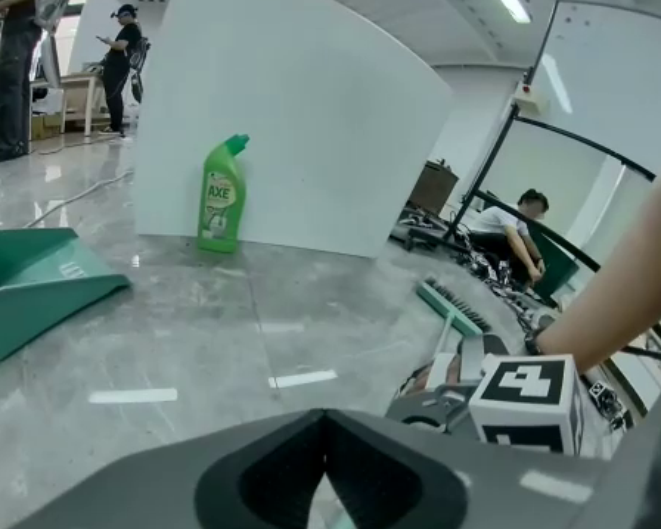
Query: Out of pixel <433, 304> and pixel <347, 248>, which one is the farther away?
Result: pixel <347, 248>
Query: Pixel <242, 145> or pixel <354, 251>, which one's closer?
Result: pixel <242, 145>
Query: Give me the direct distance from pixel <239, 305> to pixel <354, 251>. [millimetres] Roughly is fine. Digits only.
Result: 426
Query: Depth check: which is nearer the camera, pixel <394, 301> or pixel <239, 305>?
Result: pixel <239, 305>
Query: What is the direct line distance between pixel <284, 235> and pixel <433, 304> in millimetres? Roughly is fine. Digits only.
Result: 435
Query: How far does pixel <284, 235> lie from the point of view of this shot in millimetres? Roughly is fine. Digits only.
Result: 561
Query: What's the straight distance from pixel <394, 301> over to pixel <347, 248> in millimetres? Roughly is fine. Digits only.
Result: 222
